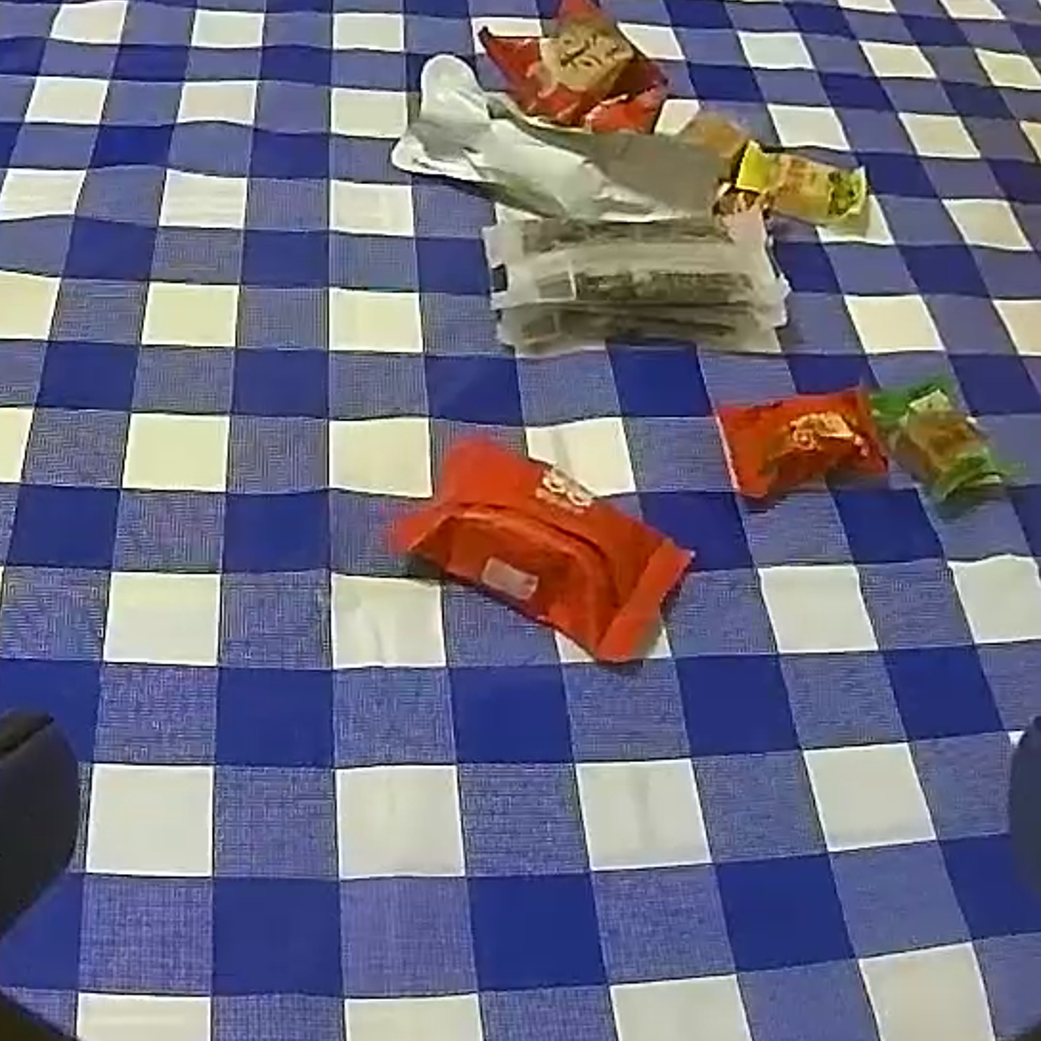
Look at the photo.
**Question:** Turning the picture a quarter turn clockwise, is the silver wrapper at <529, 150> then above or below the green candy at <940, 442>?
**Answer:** Above

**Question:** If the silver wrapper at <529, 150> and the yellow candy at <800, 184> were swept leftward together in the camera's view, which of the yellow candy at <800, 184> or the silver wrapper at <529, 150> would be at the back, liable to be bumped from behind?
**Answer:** The yellow candy

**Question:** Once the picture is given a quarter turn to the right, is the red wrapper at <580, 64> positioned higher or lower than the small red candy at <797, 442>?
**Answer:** Higher

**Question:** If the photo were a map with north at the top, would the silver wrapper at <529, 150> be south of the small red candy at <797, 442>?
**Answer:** No

